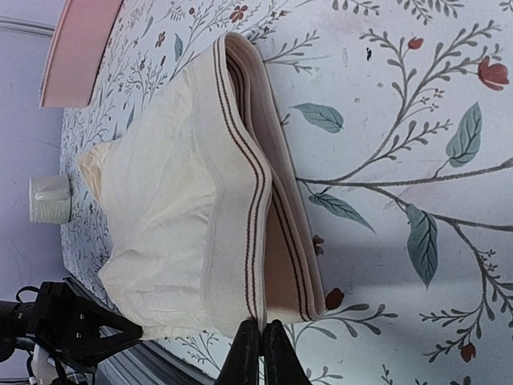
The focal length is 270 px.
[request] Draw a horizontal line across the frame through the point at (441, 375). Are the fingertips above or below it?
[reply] In the frame, the fingertips are above the point at (441, 375).
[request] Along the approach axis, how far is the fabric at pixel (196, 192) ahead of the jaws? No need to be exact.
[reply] Roughly 7 centimetres.
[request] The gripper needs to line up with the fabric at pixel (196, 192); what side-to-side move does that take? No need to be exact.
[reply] 4 centimetres to the left, more or less.
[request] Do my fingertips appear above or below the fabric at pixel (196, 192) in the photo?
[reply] The fingertips appear below the fabric at pixel (196, 192) in the photo.
